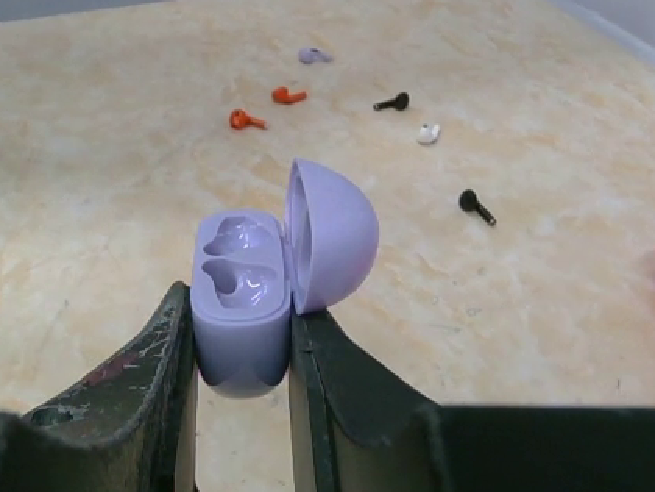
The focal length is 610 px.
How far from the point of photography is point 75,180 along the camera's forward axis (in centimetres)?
44.8

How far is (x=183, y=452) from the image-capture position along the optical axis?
102 millimetres

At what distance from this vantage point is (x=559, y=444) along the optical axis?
3.5cm

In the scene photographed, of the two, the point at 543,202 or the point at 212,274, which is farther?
the point at 543,202

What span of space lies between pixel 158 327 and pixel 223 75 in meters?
0.499

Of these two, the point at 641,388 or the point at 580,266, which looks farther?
the point at 580,266

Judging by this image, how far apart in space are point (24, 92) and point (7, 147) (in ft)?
0.266

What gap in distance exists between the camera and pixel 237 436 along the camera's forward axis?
1.069ft

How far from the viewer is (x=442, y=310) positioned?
1.324 ft

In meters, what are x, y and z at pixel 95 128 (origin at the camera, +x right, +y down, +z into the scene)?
(-0.195, -0.099, 0.496)

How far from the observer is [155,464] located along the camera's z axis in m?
0.078

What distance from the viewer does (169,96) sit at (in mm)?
541

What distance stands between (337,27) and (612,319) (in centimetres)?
42.0

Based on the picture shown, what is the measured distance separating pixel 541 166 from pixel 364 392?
1.579ft

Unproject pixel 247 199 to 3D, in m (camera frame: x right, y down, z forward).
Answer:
(-0.061, -0.035, 0.456)

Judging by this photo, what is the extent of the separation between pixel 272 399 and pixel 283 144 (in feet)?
0.775

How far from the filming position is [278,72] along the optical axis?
0.588 metres

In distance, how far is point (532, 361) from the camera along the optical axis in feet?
1.260

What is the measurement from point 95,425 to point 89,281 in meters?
0.339

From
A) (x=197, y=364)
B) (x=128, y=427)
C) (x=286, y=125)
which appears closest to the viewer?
(x=128, y=427)

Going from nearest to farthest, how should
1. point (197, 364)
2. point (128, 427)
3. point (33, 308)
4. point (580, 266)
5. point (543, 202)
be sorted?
point (128, 427)
point (197, 364)
point (33, 308)
point (580, 266)
point (543, 202)

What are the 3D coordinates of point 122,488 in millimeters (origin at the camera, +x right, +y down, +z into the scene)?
(-19, 23, 57)

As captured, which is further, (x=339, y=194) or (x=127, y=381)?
(x=339, y=194)
